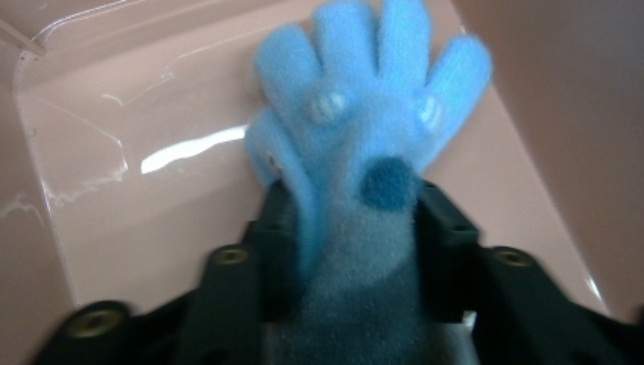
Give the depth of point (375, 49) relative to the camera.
I'd estimate 106 mm.
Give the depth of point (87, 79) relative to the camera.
I'd estimate 126 mm.
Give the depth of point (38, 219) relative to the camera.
I'd estimate 118 mm.
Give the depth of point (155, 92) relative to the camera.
I'd estimate 127 mm.
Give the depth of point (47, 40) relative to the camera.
I'd estimate 125 mm.
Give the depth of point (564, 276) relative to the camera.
I'd estimate 134 mm.
